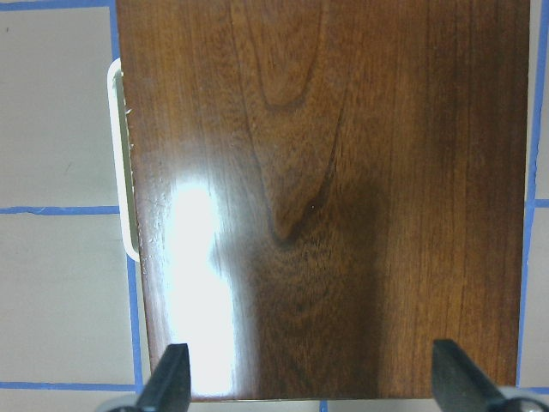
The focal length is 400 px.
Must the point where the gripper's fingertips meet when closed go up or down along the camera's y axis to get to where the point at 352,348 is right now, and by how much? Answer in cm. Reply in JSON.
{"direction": "down", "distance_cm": 4.3}

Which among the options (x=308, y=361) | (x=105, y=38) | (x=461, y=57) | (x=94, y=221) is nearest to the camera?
(x=461, y=57)

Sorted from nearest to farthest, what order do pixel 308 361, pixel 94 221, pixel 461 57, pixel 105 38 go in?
pixel 461 57
pixel 308 361
pixel 105 38
pixel 94 221

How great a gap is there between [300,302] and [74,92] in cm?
38.7

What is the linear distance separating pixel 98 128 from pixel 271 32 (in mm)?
311

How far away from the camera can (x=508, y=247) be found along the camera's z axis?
0.267 m

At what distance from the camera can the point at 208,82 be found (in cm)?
26.2

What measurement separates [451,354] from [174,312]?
0.666 ft

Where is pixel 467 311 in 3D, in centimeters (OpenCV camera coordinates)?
(13.1, 7.3, 27.5)

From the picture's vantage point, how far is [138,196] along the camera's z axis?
273 mm

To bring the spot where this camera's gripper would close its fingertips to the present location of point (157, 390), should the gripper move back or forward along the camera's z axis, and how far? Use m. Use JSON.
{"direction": "back", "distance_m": 0.047}

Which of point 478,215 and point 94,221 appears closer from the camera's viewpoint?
point 478,215

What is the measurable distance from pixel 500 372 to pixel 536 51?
361 millimetres

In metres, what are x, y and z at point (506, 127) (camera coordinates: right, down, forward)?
(0.148, -0.051, 0.257)

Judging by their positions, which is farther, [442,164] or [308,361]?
[308,361]

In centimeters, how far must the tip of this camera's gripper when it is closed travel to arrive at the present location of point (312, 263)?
11.8

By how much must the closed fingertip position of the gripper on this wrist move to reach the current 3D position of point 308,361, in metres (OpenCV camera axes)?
(0.010, 0.054, 0.126)

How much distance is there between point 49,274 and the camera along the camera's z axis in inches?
20.05

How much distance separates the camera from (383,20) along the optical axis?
0.832 feet

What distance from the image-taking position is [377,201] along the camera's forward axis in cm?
26.8

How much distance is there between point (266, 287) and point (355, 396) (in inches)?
4.07

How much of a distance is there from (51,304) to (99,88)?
0.283 meters

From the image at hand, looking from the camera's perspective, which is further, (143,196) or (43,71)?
(43,71)

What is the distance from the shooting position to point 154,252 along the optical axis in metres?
0.278

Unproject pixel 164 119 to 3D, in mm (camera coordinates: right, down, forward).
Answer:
(-76, -57, 266)

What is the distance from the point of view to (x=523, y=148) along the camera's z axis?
25.8 cm

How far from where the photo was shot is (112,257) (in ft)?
1.648
